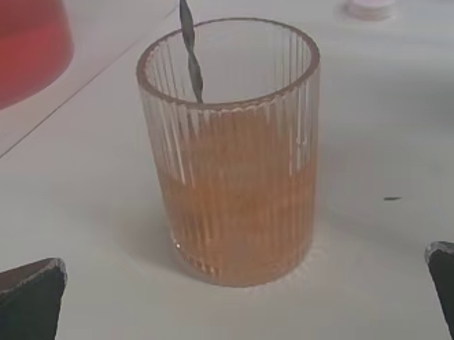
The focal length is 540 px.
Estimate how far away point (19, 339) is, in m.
0.078
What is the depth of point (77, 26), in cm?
46.1
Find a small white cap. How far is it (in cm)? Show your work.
Position in the image: (372, 2)
Endpoints: (346, 0), (391, 7)
Apparent span = sqrt((391 - 346)**2 + (7 - 0)**2) = 46 px
Actual span ~ 3.3 cm
Distance = focal length * actual span / apparent span = 540 * 3.3 / 46 = 38.7 cm
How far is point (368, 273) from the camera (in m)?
0.233
